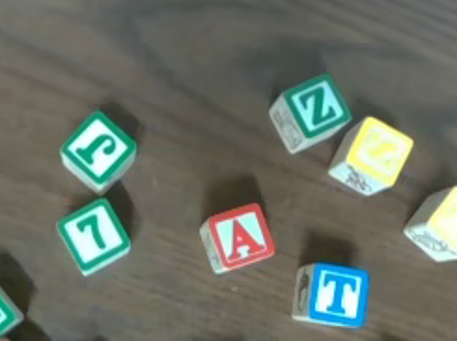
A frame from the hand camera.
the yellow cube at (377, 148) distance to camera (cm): 33.1
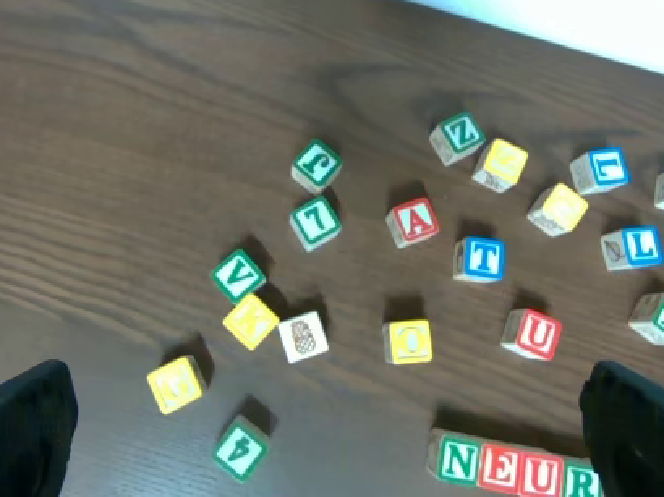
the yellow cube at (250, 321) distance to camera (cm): 38.2
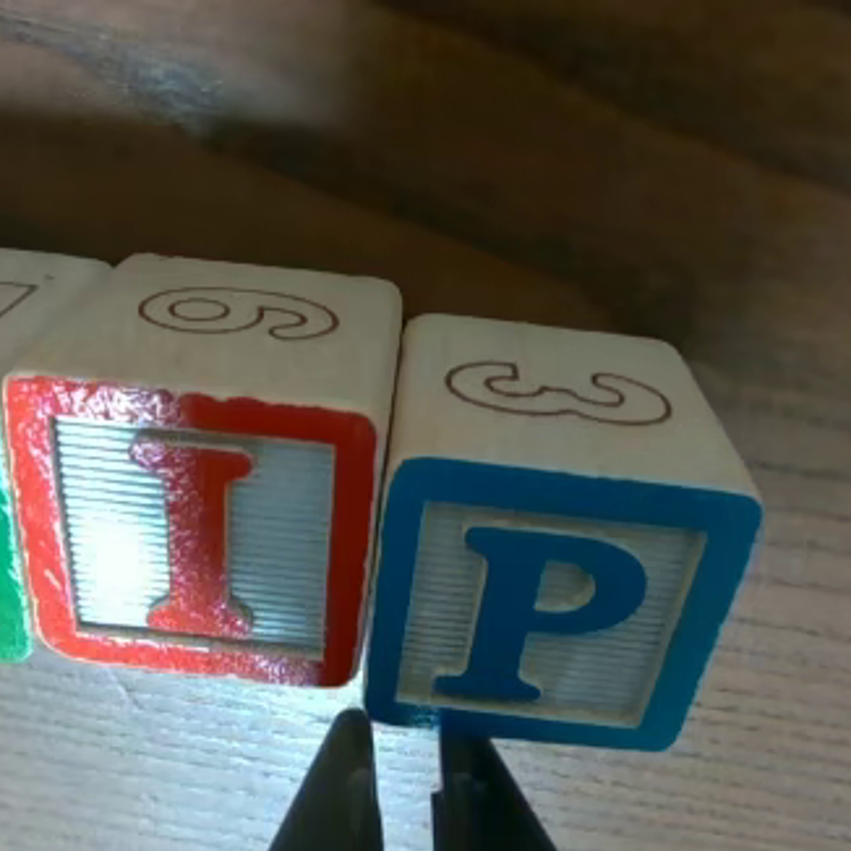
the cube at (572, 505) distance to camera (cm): 6.6
